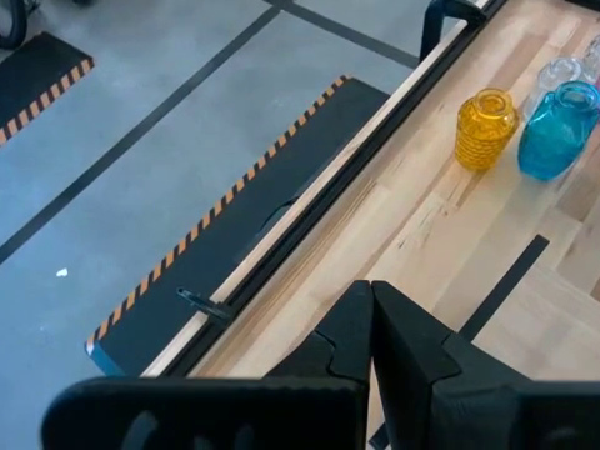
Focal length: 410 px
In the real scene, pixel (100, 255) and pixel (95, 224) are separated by 0.5 feet, point to point.
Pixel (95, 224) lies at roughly 5.6 feet from the camera.
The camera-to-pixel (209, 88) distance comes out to 6.4 feet.
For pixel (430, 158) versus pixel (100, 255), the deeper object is pixel (100, 255).
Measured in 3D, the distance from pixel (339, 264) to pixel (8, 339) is 5.1 feet.
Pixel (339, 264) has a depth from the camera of 1.7 feet.
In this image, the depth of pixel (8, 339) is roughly 5.1 feet.
